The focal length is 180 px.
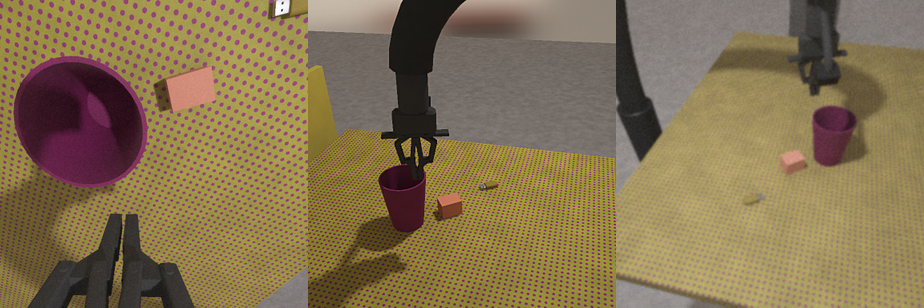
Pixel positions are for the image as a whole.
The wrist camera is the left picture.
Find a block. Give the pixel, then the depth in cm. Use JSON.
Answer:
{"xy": [190, 88], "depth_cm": 18.0}

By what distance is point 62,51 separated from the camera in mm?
190

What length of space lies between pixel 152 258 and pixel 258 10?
366mm

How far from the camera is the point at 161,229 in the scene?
0.30 metres

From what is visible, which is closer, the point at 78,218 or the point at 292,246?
the point at 78,218

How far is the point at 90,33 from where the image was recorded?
0.605 ft

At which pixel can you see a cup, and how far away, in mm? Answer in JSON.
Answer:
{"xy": [80, 121], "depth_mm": 191}

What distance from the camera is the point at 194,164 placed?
0.25 metres

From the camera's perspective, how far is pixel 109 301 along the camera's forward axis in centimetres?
38.3

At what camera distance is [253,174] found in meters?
0.26

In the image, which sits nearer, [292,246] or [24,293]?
[292,246]

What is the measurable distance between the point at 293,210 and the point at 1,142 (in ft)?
1.38

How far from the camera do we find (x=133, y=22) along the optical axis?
0.18m

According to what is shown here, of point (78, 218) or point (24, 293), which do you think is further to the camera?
point (24, 293)

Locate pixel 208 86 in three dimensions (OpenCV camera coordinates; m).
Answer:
(0.051, -0.064, 0.180)

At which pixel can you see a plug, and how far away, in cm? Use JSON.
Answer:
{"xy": [294, 7], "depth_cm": 17.6}

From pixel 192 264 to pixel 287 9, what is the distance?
1.198ft

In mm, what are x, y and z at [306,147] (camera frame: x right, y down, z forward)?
(185, -8, 245)

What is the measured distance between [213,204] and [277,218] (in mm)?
98

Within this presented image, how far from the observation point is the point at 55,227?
0.29 metres
